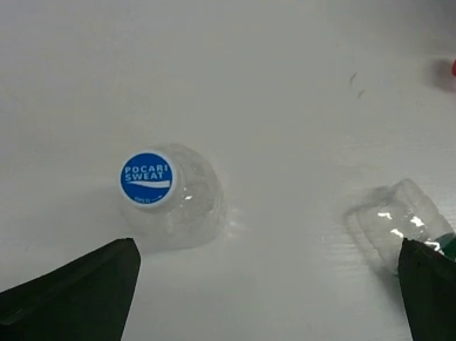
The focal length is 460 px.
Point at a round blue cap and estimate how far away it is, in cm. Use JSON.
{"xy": [148, 177], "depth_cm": 21.0}
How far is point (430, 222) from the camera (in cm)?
42.3
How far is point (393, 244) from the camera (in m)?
0.425
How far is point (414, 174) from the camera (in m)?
0.436
